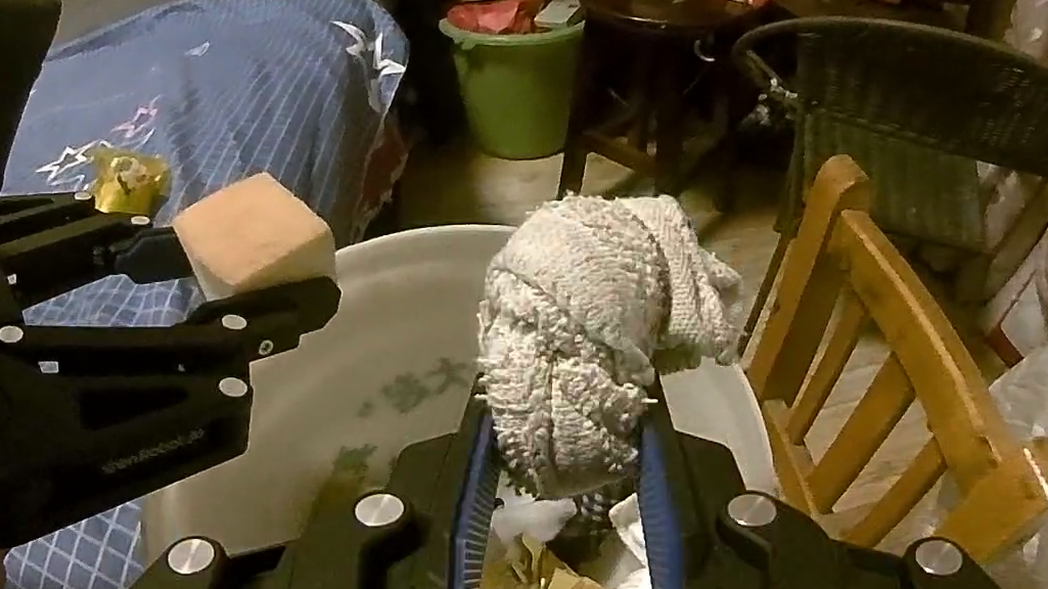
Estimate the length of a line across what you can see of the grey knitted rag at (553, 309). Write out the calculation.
True size ≈ 4.1 cm
Edges: (492, 259), (652, 390)
Size in pixels = √((652 - 492)² + (390 - 259)²) = 207 px
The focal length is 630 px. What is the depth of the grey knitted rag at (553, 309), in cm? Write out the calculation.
Distance from the camera = focal length × true size / size in pixels = 630 × 4.1 / 207 = 12.5 cm
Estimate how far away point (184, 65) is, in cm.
61.9
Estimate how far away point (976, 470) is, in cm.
22.3
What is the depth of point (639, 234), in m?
0.130
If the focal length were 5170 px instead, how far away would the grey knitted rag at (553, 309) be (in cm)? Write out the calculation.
Distance from the camera = focal length × true size / size in pixels = 5170 × 4.1 / 207 = 102.4 cm
